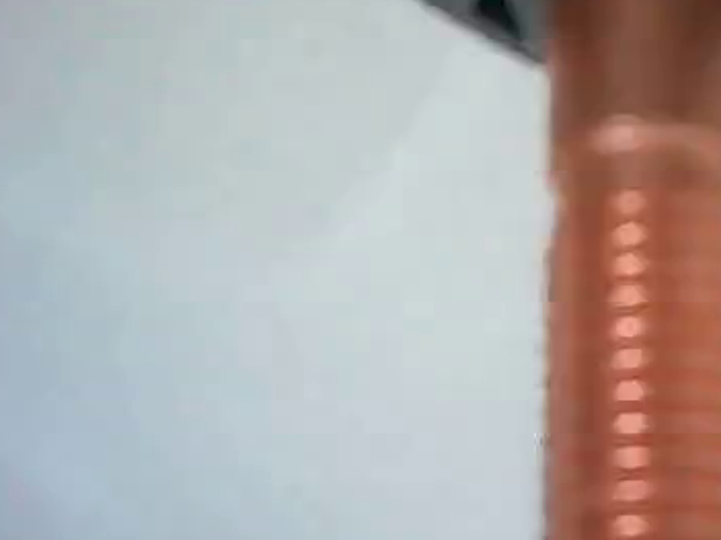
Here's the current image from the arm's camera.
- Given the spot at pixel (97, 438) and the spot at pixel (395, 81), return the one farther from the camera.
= spot at pixel (97, 438)
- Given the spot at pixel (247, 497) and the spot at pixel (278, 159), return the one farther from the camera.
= spot at pixel (247, 497)
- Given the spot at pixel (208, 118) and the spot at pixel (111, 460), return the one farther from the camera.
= spot at pixel (111, 460)
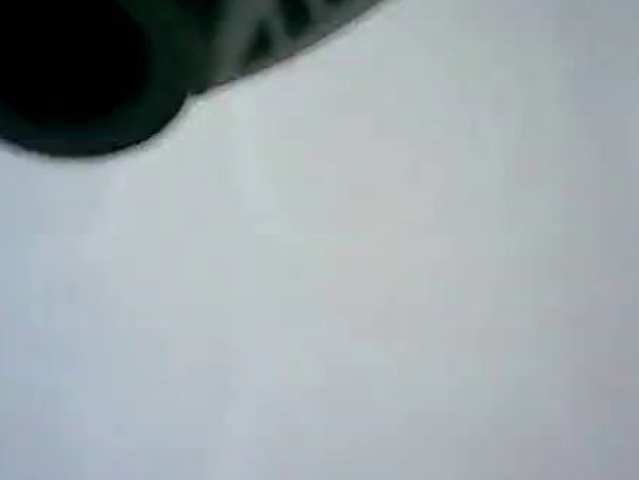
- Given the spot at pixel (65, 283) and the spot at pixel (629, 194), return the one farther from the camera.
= spot at pixel (65, 283)
